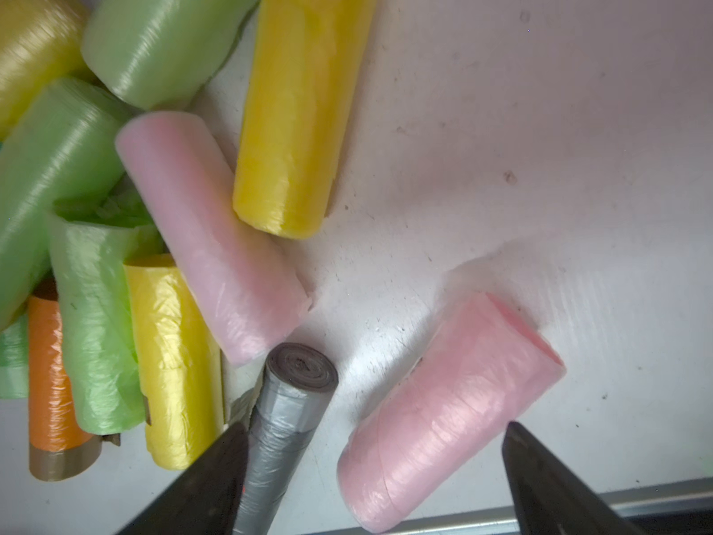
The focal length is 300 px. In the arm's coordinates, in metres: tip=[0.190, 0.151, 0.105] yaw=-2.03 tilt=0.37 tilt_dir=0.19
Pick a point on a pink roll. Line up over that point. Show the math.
Pink roll: at (252, 299)
Spot straight below the gripper: (413, 325)
Gap right in the image ≈ -0.084 m
Gap up in the image ≈ 0.021 m
Image right, in the arm's axes = (cos(yaw), sin(yaw)) = (cos(-2.03), sin(-2.03)) = (-0.443, -0.896)
Image up, in the arm's axes = (-sin(yaw), cos(yaw)) = (0.896, -0.443)
Move = gap right × image right + gap up × image up = -0.084 × (-0.443, -0.896) + 0.021 × (0.896, -0.443) = (0.056, 0.066) m
Goal = tip + move = (0.190, 0.151) + (0.056, 0.066) = (0.246, 0.217) m
Length of the move = √(0.056² + 0.066²) = 0.087 m
Lined up already (within 0.02 m)? 0.087 ≥ 0.02, so no
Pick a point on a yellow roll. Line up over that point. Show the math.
Yellow roll: at (314, 34)
Spot straight below the gripper: (413, 325)
Gap right in the image ≈ -0.042 m
Gap up in the image ≈ 0.139 m
Image right, in the arm's axes = (cos(yaw), sin(yaw)) = (cos(-2.03), sin(-2.03)) = (-0.443, -0.896)
Image up, in the arm's axes = (-sin(yaw), cos(yaw)) = (0.896, -0.443)
Move = gap right × image right + gap up × image up = -0.042 × (-0.443, -0.896) + 0.139 × (0.896, -0.443) = (0.143, -0.024) m
Goal = tip + move = (0.190, 0.151) + (0.143, -0.024) = (0.333, 0.127) m
Length of the move = √(0.143² + (-0.024)²) = 0.145 m
Lined up already (within 0.02 m)? 0.145 ≥ 0.02, so no
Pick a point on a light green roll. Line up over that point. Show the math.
Light green roll: at (156, 47)
Spot straight below the gripper: (413, 325)
Gap right in the image ≈ -0.133 m
Gap up in the image ≈ 0.144 m
Image right, in the arm's axes = (cos(yaw), sin(yaw)) = (cos(-2.03), sin(-2.03)) = (-0.443, -0.896)
Image up, in the arm's axes = (-sin(yaw), cos(yaw)) = (0.896, -0.443)
Move = gap right × image right + gap up × image up = -0.133 × (-0.443, -0.896) + 0.144 × (0.896, -0.443) = (0.188, 0.055) m
Goal = tip + move = (0.190, 0.151) + (0.188, 0.055) = (0.378, 0.206) m
Length of the move = √(0.188² + 0.055²) = 0.196 m
Lined up already (within 0.02 m)? 0.196 ≥ 0.02, so no
